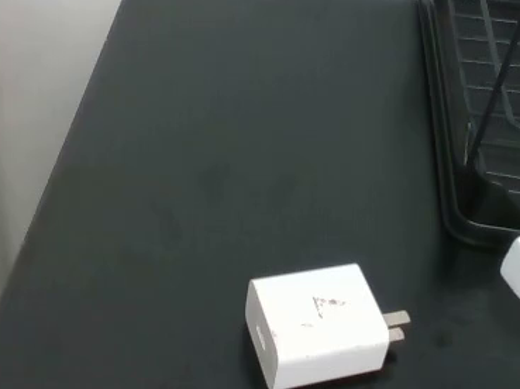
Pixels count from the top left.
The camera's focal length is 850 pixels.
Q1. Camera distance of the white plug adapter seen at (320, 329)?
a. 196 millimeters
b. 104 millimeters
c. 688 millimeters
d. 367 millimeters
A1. d. 367 millimeters

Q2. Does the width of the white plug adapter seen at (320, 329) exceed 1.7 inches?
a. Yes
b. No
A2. a. Yes

